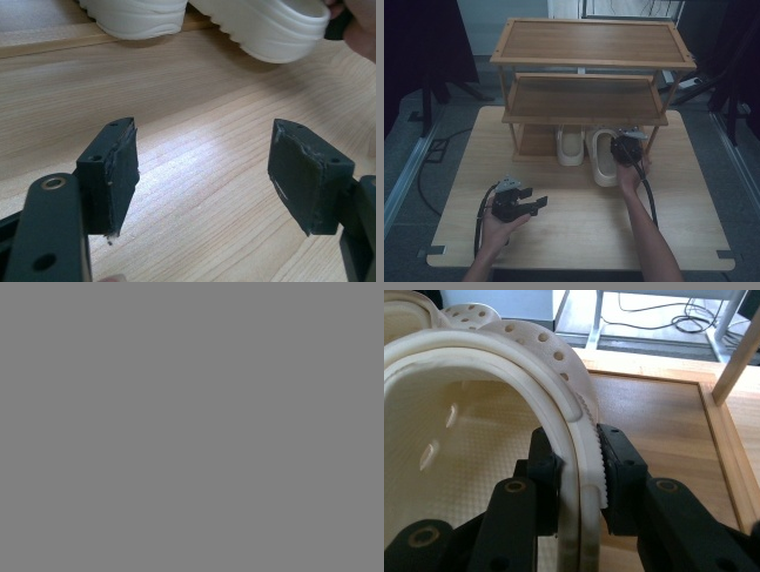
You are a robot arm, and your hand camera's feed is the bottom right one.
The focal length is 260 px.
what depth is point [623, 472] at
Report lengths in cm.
7.5 cm
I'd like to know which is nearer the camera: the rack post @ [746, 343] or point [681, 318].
the rack post @ [746, 343]
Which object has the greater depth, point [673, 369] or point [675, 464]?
point [673, 369]
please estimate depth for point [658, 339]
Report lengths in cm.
160.5 cm
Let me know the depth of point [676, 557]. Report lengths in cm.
5.3 cm
